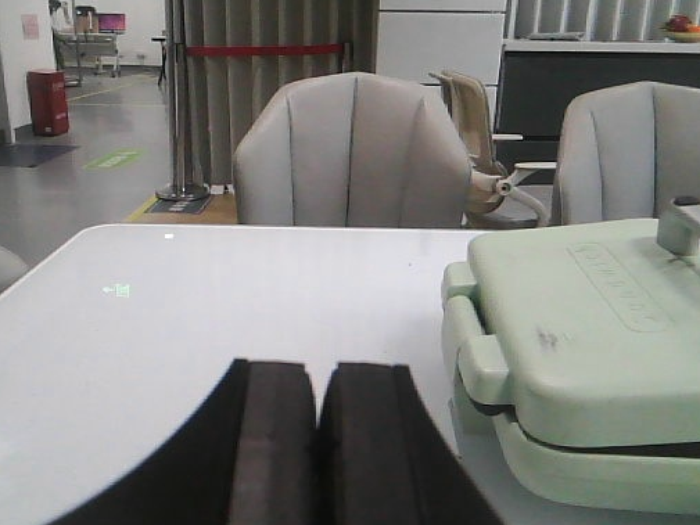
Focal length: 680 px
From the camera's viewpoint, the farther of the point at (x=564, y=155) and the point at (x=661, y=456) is the point at (x=564, y=155).
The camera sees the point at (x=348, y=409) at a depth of 98 mm.
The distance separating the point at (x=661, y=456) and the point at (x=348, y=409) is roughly 315 mm.
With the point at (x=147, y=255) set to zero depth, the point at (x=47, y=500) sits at -416 mm.
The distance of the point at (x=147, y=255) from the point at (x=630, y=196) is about 977 mm.
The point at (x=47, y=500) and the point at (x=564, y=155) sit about 1123 mm from each other.
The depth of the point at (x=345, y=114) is 1474 mm.
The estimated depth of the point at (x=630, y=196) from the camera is 1369 mm.
